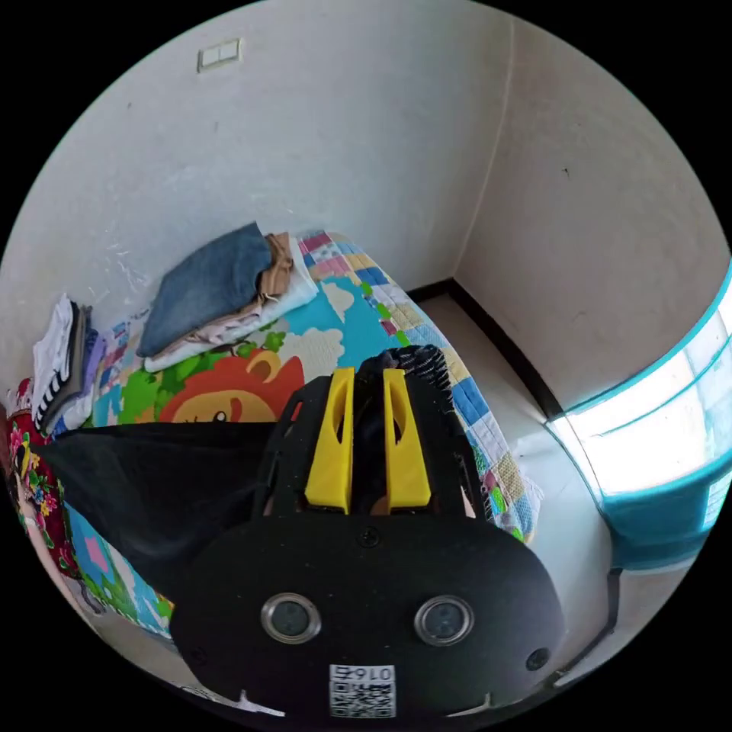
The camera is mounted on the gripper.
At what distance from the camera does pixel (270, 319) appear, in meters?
0.596 m.
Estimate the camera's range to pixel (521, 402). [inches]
61.8 in.
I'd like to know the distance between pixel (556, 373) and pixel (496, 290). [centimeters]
84.7 cm.
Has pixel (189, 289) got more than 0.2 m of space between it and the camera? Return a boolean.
True
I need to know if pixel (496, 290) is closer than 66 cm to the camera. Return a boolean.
False
